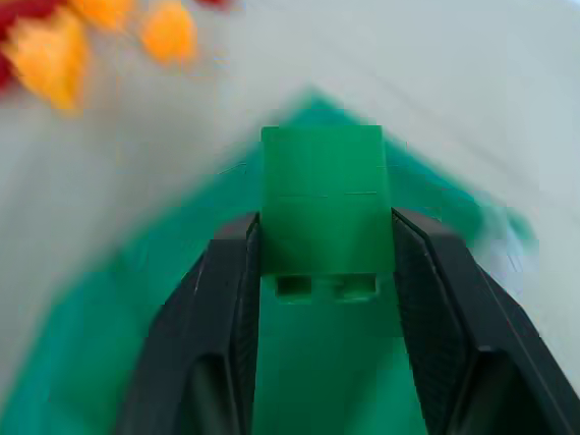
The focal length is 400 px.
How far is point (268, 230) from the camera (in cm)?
9.1
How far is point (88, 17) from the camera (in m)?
0.267
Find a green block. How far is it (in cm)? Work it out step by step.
Location: (326, 210)
Edge pixels: (324, 127), (329, 295)
Apparent span = √((329 - 324)² + (295 - 127)²) = 168 px
Real span ≈ 4.1 cm
Depth = focal length × real span / apparent span = 400 × 4.1 / 168 = 9.8 cm
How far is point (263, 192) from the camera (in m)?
0.094
